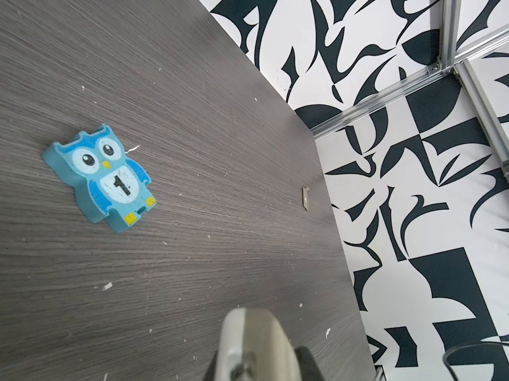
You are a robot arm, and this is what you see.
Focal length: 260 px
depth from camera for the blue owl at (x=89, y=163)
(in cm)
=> 18.4
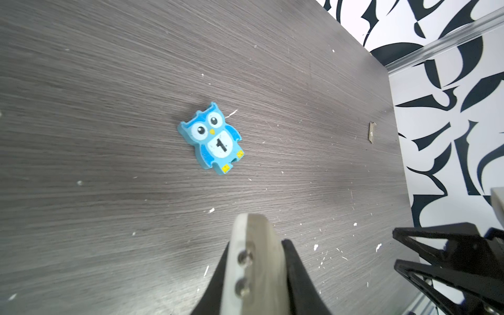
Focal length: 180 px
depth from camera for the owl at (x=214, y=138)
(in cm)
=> 19.8
